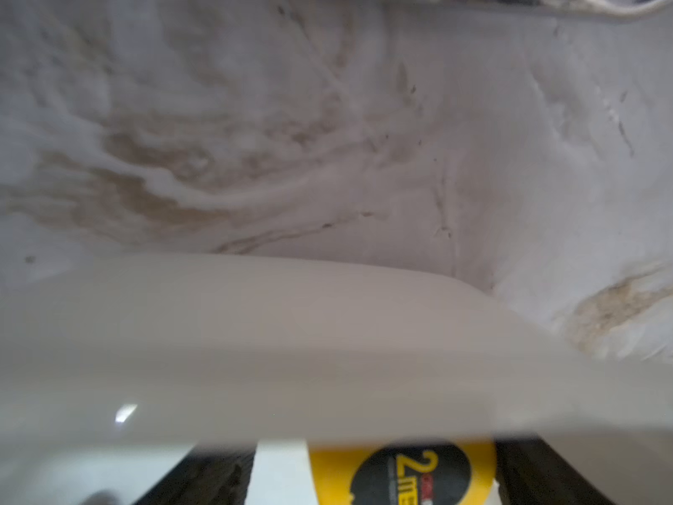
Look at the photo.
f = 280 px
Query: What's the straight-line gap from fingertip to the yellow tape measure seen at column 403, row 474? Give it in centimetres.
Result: 2.4 cm.
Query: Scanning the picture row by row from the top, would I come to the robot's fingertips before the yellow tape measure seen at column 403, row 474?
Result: Yes.
